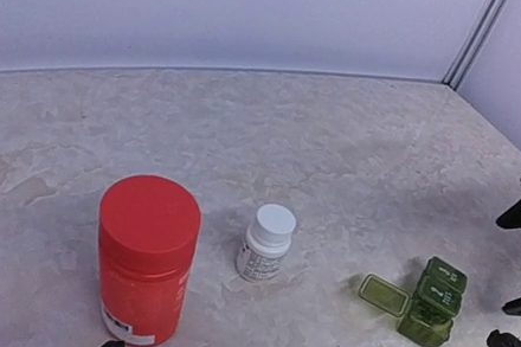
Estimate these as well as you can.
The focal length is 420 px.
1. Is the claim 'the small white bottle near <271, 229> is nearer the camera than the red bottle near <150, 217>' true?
no
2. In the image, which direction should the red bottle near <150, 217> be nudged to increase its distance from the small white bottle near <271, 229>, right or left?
left
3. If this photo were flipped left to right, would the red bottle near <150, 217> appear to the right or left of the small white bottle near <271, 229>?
right
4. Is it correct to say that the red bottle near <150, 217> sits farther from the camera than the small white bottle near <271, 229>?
no
